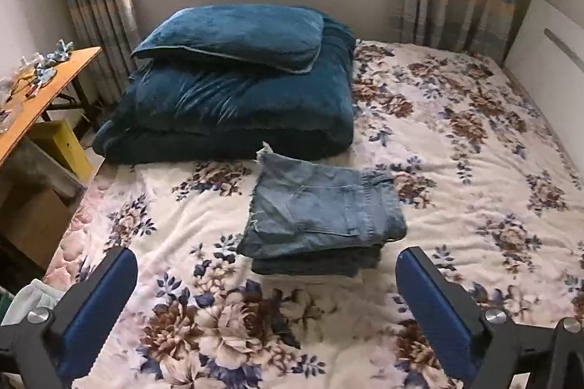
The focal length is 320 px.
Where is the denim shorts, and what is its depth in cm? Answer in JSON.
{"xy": [318, 218], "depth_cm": 63.7}
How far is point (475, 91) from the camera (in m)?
1.222
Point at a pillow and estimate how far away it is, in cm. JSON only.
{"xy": [278, 36], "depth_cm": 103.6}
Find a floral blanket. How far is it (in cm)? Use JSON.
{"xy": [229, 369], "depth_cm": 58.3}
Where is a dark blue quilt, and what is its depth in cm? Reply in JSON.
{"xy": [180, 111], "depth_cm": 99.1}
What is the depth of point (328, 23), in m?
1.301
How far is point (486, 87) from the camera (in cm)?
124.4
